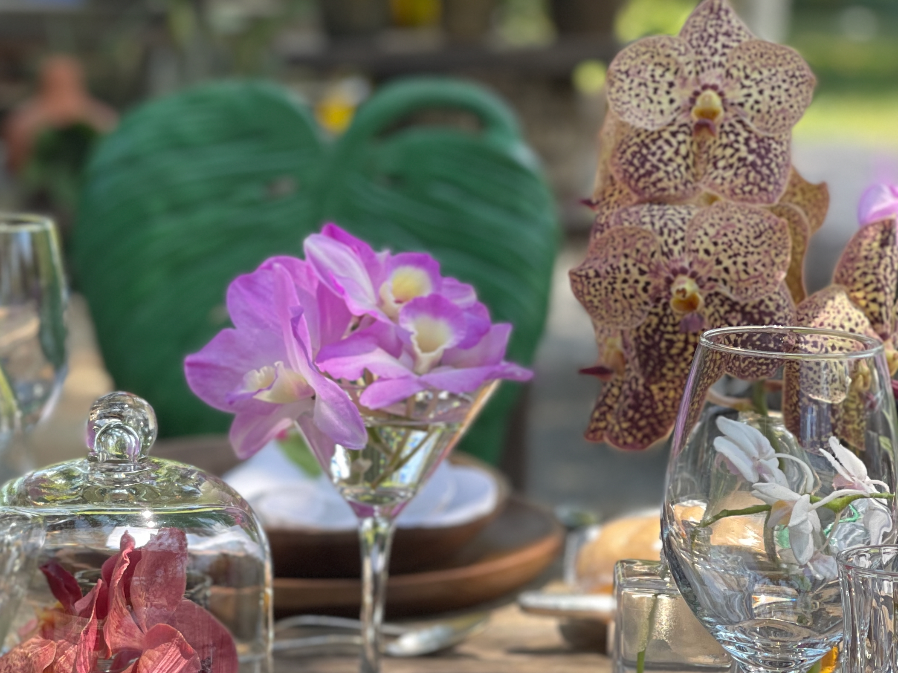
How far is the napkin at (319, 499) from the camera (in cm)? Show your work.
Edge pixels: (224, 476), (495, 506)
Actual span ≈ 15.4 cm
Span in the image = √((495 − 224)² + (506 − 476)²) = 273 px
Focal length ≈ 3170 px
Depth = focal length × actual span / span in the image = 3170 × 15.4 / 273 = 178.8 cm
